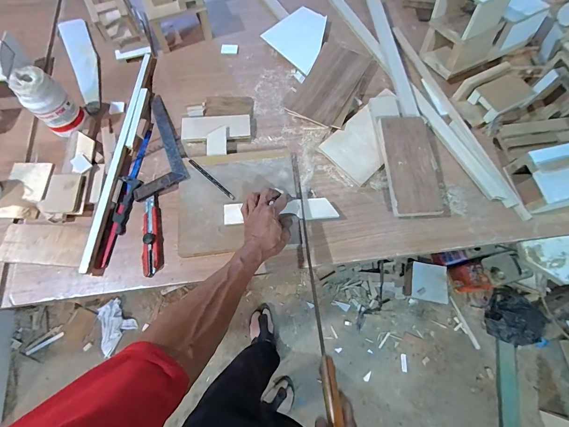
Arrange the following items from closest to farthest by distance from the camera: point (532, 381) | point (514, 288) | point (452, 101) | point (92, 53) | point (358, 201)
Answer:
1. point (358, 201)
2. point (452, 101)
3. point (92, 53)
4. point (532, 381)
5. point (514, 288)

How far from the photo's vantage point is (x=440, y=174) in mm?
626

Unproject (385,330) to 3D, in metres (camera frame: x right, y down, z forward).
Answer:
(0.409, 0.476, 1.210)

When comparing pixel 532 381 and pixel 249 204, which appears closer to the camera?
pixel 249 204

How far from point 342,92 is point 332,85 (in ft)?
0.098

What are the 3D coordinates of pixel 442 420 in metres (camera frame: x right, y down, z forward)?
(0.586, 0.767, 1.107)

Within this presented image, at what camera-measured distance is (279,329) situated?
1.222 metres

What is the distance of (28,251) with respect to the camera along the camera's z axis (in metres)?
0.555

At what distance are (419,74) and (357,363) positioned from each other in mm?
1024

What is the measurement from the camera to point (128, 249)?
1.871ft

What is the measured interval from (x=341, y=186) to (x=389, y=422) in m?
1.001

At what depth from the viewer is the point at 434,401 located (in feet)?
3.694

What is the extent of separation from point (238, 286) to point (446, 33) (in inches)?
27.03

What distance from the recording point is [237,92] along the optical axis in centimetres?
71.0

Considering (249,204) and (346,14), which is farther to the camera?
(346,14)

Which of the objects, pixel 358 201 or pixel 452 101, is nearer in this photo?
pixel 358 201

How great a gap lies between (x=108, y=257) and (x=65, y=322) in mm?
903

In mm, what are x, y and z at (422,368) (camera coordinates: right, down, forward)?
(539, 607, 1167)

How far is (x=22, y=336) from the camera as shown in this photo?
1170 millimetres

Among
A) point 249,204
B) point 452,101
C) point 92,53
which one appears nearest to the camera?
point 249,204

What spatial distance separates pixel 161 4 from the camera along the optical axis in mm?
679

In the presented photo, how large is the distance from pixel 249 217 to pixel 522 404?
1320mm

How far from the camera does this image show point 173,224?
0.579 meters
